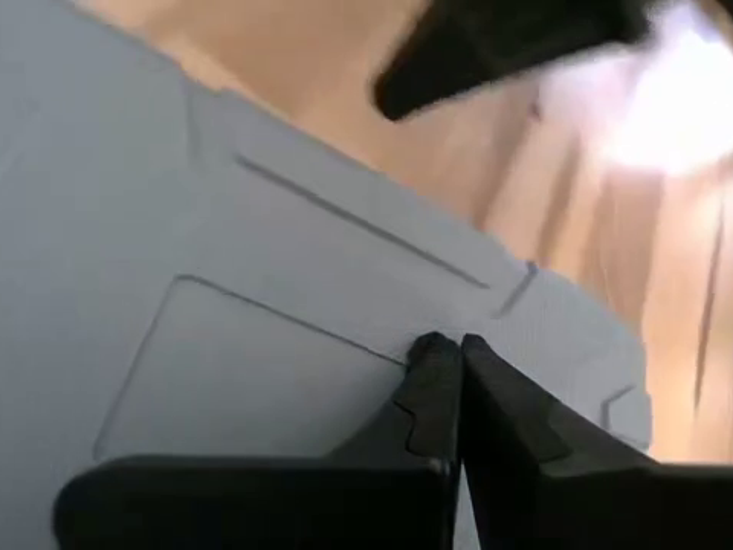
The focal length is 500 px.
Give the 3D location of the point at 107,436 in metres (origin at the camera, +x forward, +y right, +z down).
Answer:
(0.095, -0.048, 0.030)

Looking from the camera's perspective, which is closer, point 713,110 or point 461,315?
point 461,315

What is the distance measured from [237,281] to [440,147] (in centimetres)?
7.1

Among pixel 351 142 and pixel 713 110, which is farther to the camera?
pixel 713 110

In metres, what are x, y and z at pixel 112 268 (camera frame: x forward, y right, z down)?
(0.099, -0.049, -0.001)

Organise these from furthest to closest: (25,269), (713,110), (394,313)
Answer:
(713,110), (394,313), (25,269)

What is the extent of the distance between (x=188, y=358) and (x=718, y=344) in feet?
0.615

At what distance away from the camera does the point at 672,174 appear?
192 millimetres

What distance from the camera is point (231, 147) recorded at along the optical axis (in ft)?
0.371

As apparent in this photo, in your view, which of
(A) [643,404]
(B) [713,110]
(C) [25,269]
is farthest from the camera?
(B) [713,110]

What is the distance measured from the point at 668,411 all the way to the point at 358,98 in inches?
5.63

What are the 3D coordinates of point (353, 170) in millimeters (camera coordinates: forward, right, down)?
(124, -3, -26)

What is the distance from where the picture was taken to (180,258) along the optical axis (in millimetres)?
104

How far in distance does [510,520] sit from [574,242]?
117 millimetres

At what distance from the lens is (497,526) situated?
0.071 meters

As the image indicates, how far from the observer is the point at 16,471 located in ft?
0.289

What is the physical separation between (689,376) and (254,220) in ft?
0.524

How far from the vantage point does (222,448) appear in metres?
0.100

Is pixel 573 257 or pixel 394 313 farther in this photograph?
pixel 573 257

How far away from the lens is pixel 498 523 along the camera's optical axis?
0.070 m

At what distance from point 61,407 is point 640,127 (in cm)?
20.6

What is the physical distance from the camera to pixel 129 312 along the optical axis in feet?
0.324

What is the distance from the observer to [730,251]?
7.73 inches
